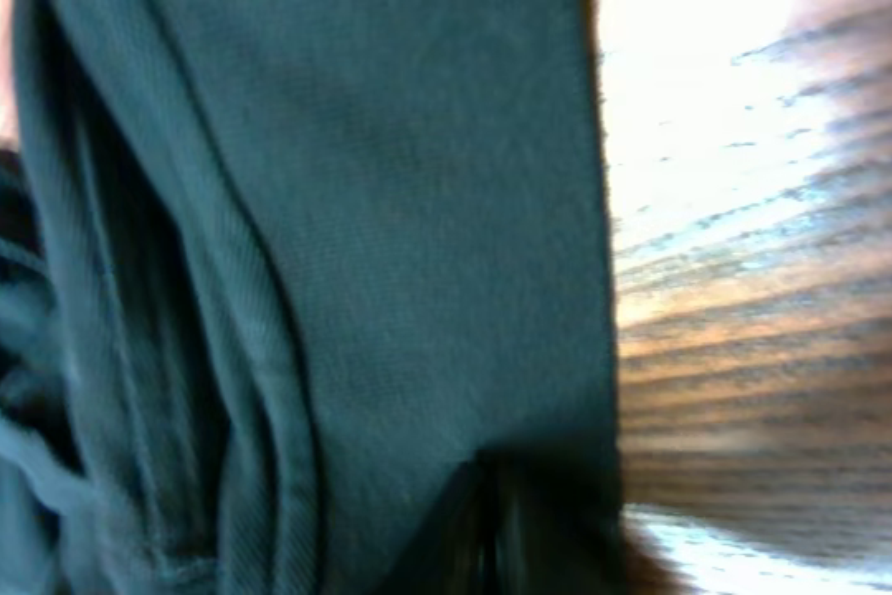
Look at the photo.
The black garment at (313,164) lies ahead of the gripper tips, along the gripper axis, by 1.8 cm.
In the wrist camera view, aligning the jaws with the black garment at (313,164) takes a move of 2.9 cm to the left and 5.4 cm up.
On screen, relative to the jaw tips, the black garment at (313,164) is higher.
